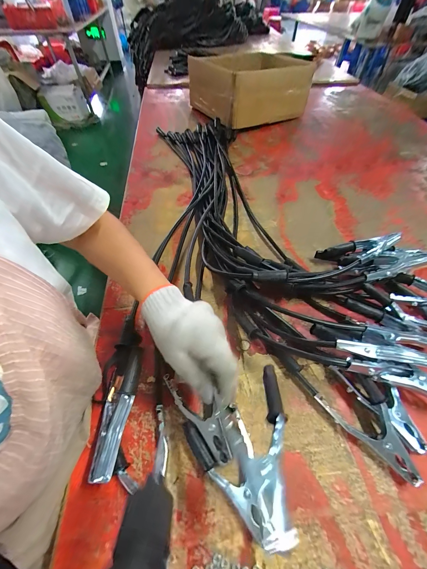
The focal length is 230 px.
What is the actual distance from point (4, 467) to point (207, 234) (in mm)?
445

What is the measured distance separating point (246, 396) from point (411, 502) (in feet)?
0.730

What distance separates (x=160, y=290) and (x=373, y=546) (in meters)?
0.374

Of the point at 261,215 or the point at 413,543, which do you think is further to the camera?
the point at 261,215

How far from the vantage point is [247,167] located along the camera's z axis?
76.4cm

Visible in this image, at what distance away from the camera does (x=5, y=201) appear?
0.668 ft

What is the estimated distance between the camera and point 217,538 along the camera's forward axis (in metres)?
0.255

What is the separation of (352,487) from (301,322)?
228 mm

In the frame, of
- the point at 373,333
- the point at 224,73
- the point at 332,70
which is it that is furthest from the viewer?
the point at 332,70

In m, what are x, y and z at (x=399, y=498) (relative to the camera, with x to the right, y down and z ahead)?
(0.226, 0.261, 0.278)

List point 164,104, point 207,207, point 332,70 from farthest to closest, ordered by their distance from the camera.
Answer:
point 332,70 → point 164,104 → point 207,207

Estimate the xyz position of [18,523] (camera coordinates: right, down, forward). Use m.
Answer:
(-0.211, 0.258, 0.247)

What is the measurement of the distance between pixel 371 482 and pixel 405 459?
0.170 feet

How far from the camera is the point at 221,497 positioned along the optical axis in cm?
27.7

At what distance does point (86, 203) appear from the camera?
0.895ft

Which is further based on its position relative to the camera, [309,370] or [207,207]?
[207,207]

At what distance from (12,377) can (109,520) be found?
8.92 inches

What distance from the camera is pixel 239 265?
0.445m

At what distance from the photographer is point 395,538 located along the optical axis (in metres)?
0.258

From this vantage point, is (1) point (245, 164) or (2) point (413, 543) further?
(1) point (245, 164)

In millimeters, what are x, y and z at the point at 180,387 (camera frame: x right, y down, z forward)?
(-51, 158, 350)

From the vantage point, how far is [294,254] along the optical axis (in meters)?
0.533

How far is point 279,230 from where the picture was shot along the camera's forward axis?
0.579 metres
